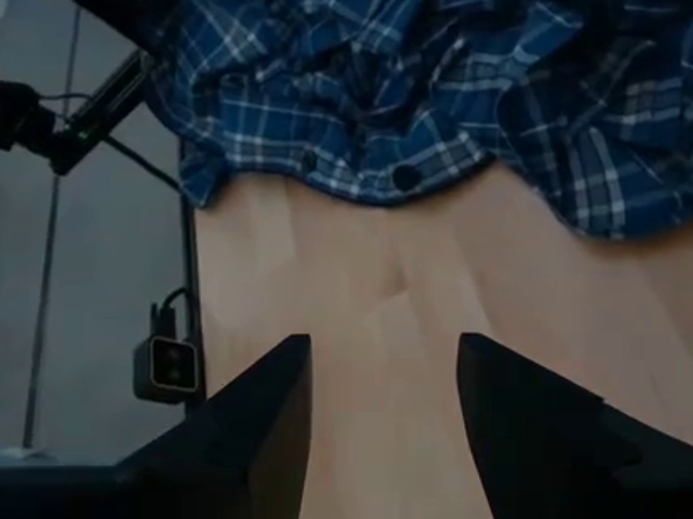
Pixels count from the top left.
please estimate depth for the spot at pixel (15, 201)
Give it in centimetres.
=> 300.3
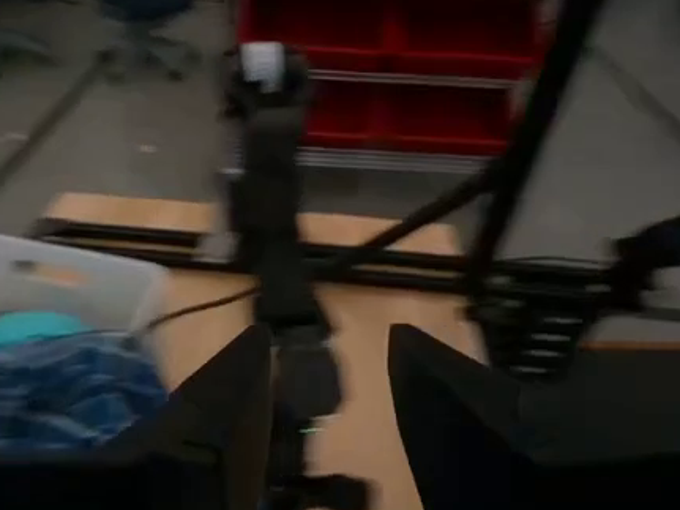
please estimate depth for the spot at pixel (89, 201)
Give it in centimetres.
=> 95.5
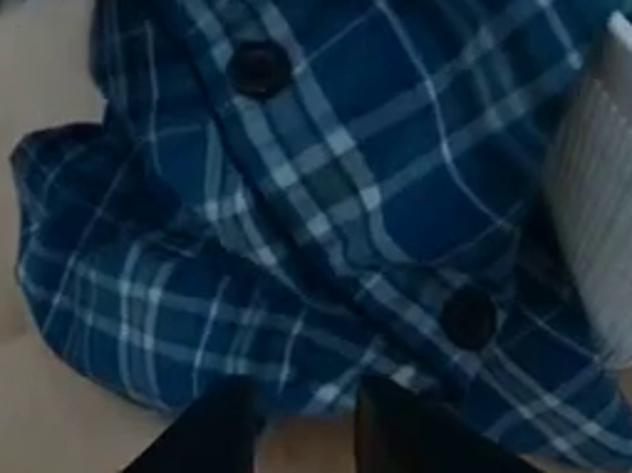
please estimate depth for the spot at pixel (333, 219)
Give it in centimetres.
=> 22.5
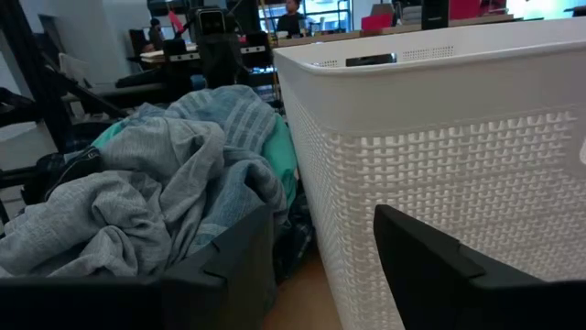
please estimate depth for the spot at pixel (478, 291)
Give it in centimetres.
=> 5.4
